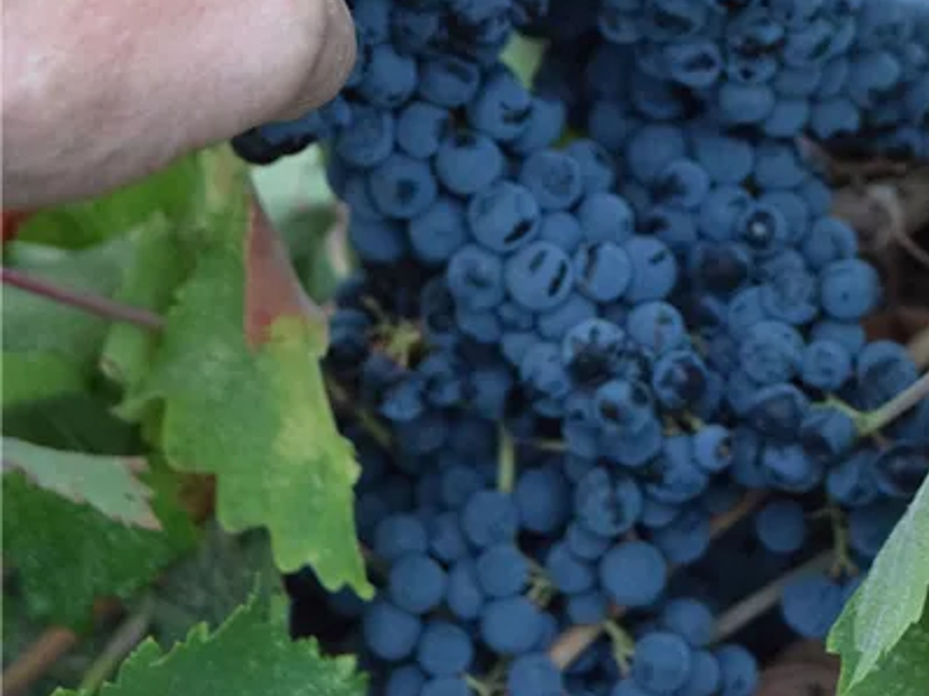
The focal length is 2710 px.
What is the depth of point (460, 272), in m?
0.540
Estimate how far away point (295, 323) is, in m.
0.548
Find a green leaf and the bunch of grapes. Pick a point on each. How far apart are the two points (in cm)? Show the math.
Green leaf: at (255, 395), depth: about 54.7 cm
Bunch of grapes: at (619, 195), depth: about 57.4 cm
Difference in the image plane: about 8.3 cm
Depth difference = 57.4 - 54.7 = 2.7 cm
Total distance = sqrt(difference in the image plane^2 + depth difference^2) = sqrt(8.3^2 + 2.7^2) = 8.7 cm
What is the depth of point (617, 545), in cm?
55.1
